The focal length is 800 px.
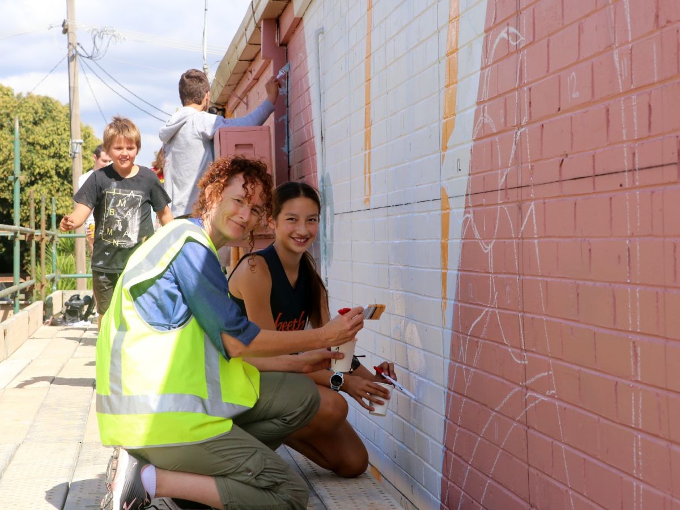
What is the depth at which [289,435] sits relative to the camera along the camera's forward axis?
366cm

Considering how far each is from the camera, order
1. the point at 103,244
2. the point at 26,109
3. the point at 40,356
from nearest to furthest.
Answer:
the point at 103,244, the point at 40,356, the point at 26,109

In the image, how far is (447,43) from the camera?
10.4ft

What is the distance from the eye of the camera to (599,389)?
2170 millimetres

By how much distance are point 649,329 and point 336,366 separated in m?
1.73

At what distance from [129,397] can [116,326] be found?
0.28 m

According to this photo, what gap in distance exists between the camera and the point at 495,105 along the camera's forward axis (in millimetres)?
2756

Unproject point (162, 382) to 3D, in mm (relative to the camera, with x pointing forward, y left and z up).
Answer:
(2980, 660, -472)

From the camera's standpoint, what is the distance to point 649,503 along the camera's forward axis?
6.47ft

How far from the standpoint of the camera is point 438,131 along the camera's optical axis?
326cm

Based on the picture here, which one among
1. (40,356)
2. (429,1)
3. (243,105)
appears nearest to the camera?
(429,1)

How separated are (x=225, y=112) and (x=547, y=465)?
9.93 meters

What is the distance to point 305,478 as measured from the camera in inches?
162

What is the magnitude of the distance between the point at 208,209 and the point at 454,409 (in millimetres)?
1284

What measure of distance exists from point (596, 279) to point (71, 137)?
2049 centimetres

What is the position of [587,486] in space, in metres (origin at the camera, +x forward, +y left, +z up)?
(2.25, -0.69, -0.65)

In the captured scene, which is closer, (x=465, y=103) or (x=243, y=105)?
(x=465, y=103)

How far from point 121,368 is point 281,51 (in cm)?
414

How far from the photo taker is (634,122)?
1.99 m

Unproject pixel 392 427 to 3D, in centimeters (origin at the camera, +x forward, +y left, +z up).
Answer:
(401, -26, -86)

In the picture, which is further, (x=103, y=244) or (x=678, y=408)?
(x=103, y=244)

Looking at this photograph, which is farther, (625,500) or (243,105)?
(243,105)

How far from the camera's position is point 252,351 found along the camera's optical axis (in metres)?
3.11
